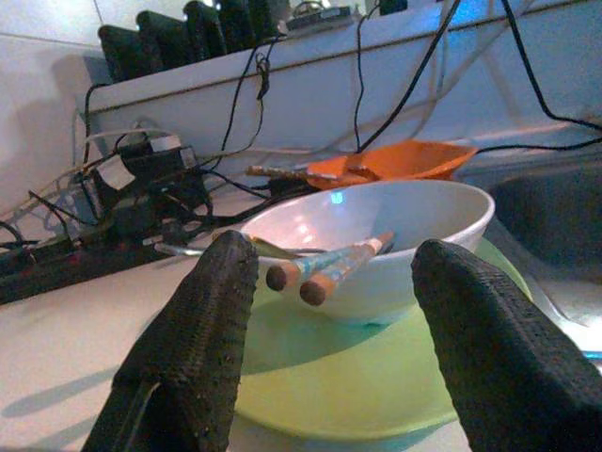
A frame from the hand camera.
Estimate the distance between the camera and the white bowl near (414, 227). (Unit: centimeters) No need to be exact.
28 cm

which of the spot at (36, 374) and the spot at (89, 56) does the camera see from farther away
the spot at (89, 56)

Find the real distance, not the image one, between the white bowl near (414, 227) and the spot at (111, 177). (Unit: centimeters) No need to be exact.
50 cm

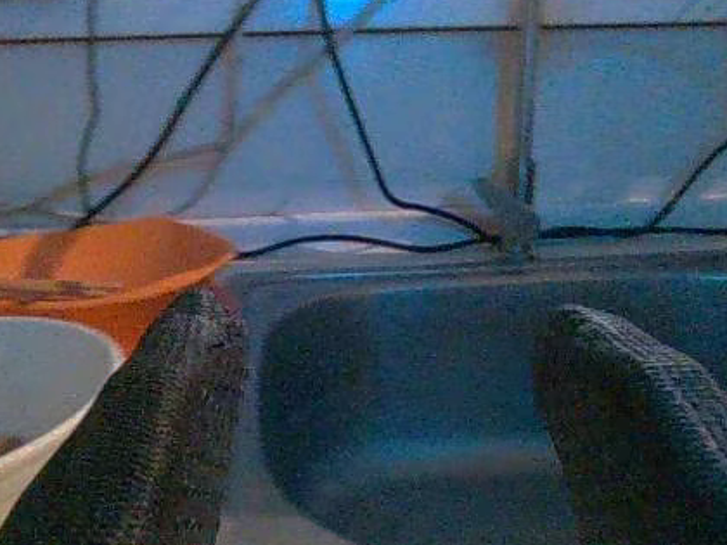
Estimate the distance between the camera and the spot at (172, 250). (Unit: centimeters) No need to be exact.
51 cm

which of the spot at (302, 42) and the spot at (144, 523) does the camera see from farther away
the spot at (302, 42)

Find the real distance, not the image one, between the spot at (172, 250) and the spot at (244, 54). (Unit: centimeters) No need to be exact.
19 cm

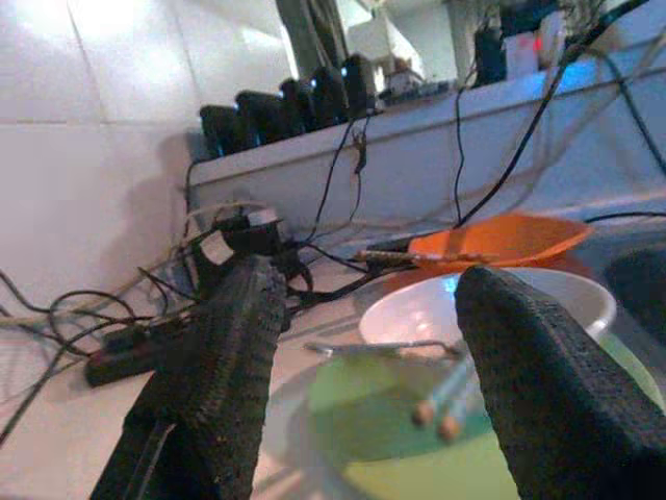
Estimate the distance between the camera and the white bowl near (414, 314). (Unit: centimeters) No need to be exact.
34 cm

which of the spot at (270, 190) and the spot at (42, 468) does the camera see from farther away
the spot at (270, 190)

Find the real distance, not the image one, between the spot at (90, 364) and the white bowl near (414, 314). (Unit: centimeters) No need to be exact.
39 cm

